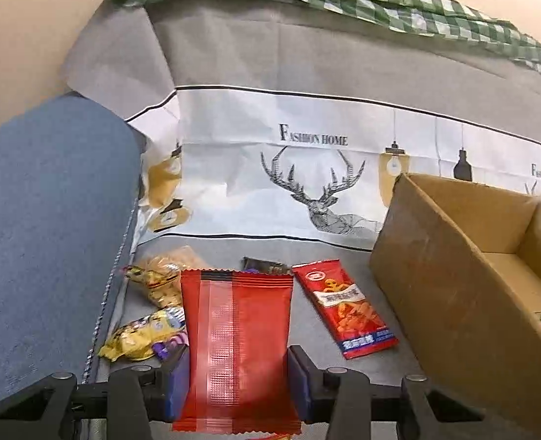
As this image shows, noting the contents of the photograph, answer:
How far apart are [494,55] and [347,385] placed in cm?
84.0

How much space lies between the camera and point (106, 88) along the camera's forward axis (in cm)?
46.4

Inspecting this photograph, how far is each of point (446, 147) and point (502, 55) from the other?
29.6 cm

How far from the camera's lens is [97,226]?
27.0 centimetres

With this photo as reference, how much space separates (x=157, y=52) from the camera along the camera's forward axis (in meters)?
0.486

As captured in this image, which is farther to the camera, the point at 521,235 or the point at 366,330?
the point at 521,235

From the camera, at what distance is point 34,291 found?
160 mm

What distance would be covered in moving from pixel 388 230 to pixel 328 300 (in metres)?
0.117

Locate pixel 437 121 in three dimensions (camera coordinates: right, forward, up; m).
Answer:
(0.326, 0.642, 0.199)

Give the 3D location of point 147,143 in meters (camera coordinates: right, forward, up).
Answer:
(-0.157, 0.445, 0.103)

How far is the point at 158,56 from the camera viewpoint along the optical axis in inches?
19.13

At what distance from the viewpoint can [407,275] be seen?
0.363 meters

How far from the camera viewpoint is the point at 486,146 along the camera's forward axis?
0.671 metres

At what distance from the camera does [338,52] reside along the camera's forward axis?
0.582 m

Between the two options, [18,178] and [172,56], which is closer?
[18,178]

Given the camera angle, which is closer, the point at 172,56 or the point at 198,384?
the point at 198,384

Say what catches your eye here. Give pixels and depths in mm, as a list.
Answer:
- red snack packet (235, 350): 140 mm

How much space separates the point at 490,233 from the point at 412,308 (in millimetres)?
225
